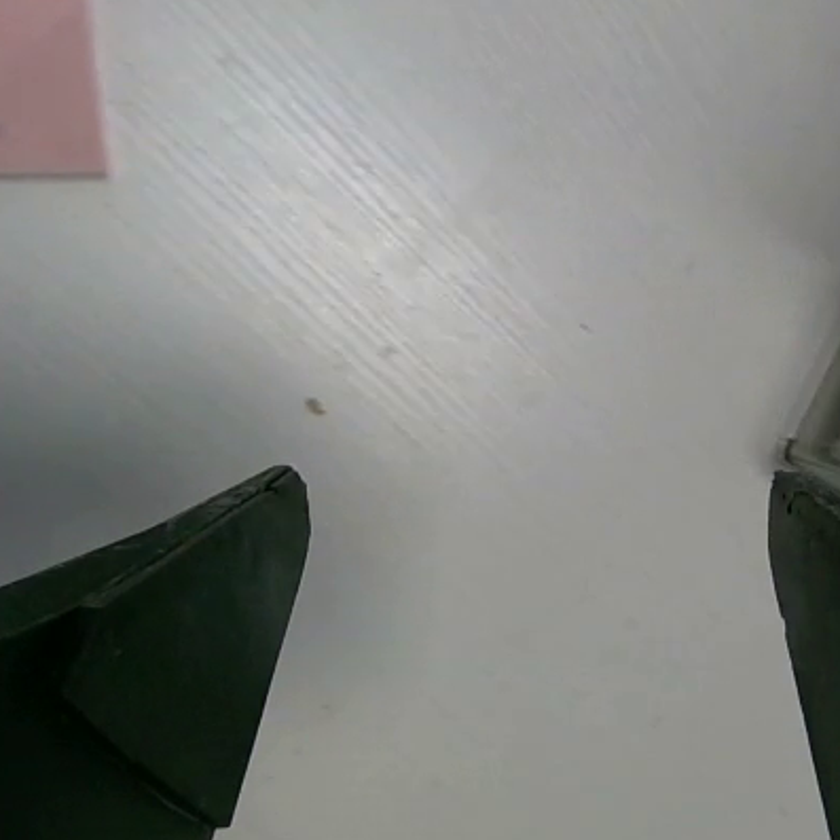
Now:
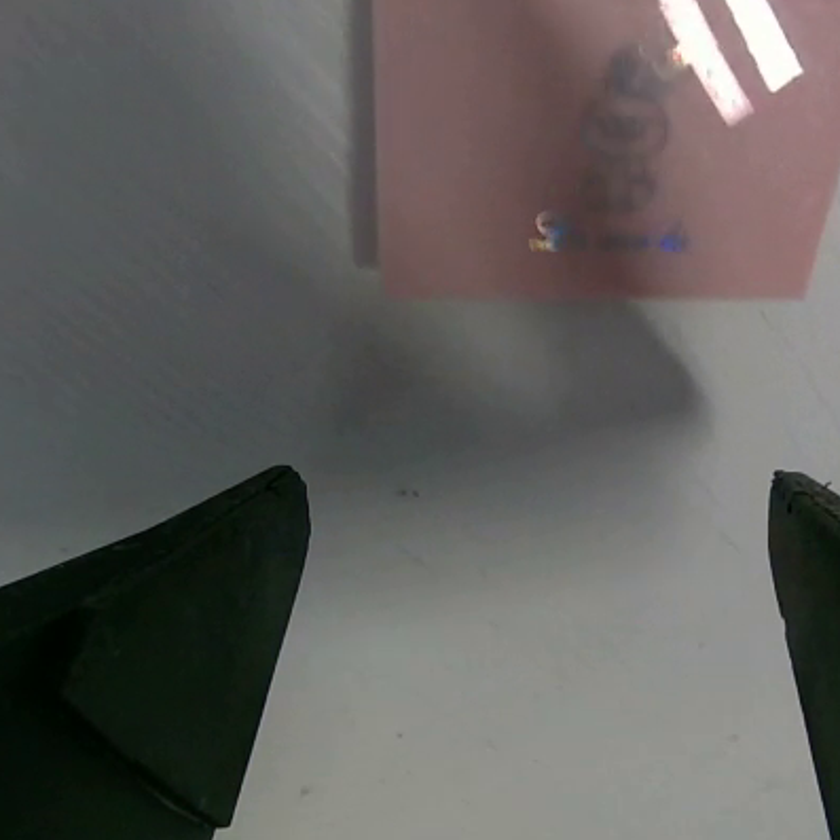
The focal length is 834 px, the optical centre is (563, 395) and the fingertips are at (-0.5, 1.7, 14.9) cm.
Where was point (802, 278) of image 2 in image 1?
[101, 159]
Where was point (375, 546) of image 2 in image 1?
out of view
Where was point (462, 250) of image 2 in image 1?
out of view
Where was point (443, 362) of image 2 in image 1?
out of view
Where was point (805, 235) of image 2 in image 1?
[87, 125]
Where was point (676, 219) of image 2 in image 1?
out of view
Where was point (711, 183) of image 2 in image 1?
[2, 89]
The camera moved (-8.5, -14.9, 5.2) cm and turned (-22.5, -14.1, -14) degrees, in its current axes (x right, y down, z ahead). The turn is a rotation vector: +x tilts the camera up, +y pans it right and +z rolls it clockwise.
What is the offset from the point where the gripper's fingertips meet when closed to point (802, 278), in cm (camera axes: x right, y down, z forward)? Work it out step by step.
Same point in image 1: (101, 159)
Lens distortion: small
Corrected for the turn = (101, 159) rotated by (22.5, 14.1, 14) degrees = (387, -316)
Parallax in y = -316 - 278 = -594 px
Pixels from centre = -316 - 395 = -711 px
Depth = (focal length * move down - pixels from centre * move ahead) / parallax = (834 * (-14.9) - (-711) * 5.2) / (-594) = (-12426.6 - (-3697.2)) / (-594) = -8729.4 / (-594) = 14.7 cm
Right of the camera = (x - centre x) * depth / focal length = (802 - 563) * 14.7 / 834 = 4.2 cm
Down from the camera = (y - centre y) * depth / focal length = (278 - 395) * 14.7 / 834 = -2.1 cm
Offset = (right, down, depth) - fingertips = (4.2, -2.1, 14.7) - (-0.5, 1.7, 14.9) = (4.7, -3.8, -0.2) cm
Is that point where the fingertips would close? no
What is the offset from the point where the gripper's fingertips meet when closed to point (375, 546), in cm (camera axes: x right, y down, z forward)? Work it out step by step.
Same point in image 1: out of view, so can't triangulate
Estimated depth: about 17.4 cm
Right of the camera = (x - centre x) * depth / focal length = (375 - 563) * 17.4 / 834 = -3.9 cm
Down from the camera = (y - centre y) * depth / focal length = (546 - 395) * 17.4 / 834 = 3.2 cm
Offset = (right, down, depth) - fingertips = (-3.9, 3.2, 17.4) - (-0.5, 1.7, 14.9) = (-3.4, 1.5, 2.5) cm
Is that point where the fingertips would close? no
